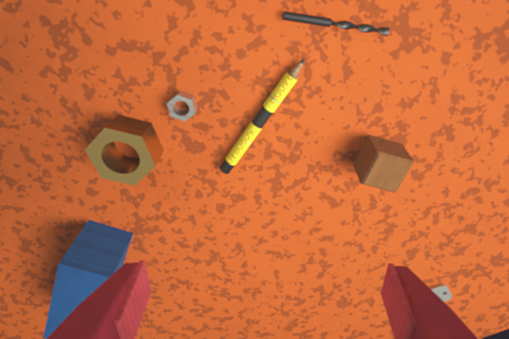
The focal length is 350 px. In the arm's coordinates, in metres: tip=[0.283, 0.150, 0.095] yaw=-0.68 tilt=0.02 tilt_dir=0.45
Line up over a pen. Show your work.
Pen: at (261, 117)
Going straight down, the gripper lands at: (267, 117)
Gap right in the image ~ -0.004 m
Gap up in the image ~ 0.000 m
Image right, in the arm's axes = (cos(yaw), sin(yaw)) = (cos(-0.68), sin(-0.68)) = (0.778, -0.629)
Image up, in the arm's axes = (-sin(yaw), cos(yaw)) = (0.629, 0.778)
Move = gap right * image right + gap up * image up = -0.004 * (0.778, -0.629) + 0.000 * (0.629, 0.778) = (-0.003, 0.003) m
New position = tip + move = (0.283, 0.150) + (-0.003, 0.003) = (0.280, 0.153) m
Distance to move = sqrt((-0.003)**2 + 0.003**2) = 0.004 m
Lined up before moving (within 0.02 m)? 0.004 < 0.02, so yes
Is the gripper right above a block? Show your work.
Block: at (382, 163)
Going straight down, the gripper lands at: (267, 117)
Gap right in the image ~ 0.073 m
Gap up in the image ~ -0.023 m
Image right, in the arm's axes = (cos(yaw), sin(yaw)) = (cos(-0.68), sin(-0.68)) = (0.778, -0.629)
Image up, in the arm's axes = (-sin(yaw), cos(yaw)) = (0.629, 0.778)
Move = gap right * image right + gap up * image up = 0.073 * (0.778, -0.629) + (-0.023) * (0.629, 0.778) = (0.042, -0.064) m
New position = tip + move = (0.283, 0.150) + (0.042, -0.064) = (0.325, 0.086) m
Distance to move = sqrt(0.042**2 + (-0.064)**2) = 0.077 m
Lined up (within 0.02 m)? 0.077 >= 0.02, so no
